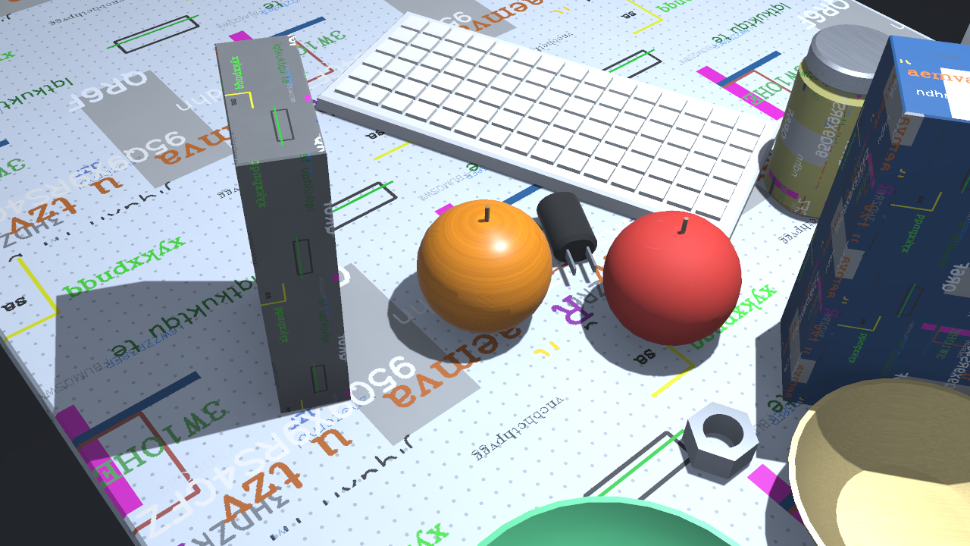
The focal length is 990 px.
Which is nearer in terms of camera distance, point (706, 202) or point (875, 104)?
point (875, 104)

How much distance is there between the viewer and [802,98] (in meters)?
0.596

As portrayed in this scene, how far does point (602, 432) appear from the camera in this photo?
1.714 feet

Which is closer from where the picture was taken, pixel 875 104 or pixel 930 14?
pixel 875 104

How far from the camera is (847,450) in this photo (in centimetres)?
50.7

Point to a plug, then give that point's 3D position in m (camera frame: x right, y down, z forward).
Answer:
(567, 229), at (0.050, -0.026, 0.596)

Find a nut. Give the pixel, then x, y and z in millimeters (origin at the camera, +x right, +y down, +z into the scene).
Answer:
[724,426], at (126, 81, 519)

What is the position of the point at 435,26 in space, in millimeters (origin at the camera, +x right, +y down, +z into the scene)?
(-38, -189, 757)

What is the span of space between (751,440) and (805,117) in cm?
21.2

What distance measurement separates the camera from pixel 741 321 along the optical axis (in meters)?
0.581

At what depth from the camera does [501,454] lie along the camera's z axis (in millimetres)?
511

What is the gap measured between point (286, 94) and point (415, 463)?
0.196m

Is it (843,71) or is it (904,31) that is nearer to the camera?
(843,71)

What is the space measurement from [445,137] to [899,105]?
32.7 centimetres

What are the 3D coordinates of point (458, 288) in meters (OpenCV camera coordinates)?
(-0.014, 0.008, 0.522)

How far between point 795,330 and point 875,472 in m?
0.084

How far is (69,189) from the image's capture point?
638mm

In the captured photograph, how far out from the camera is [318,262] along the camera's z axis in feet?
1.481

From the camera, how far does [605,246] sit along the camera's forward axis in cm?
62.1
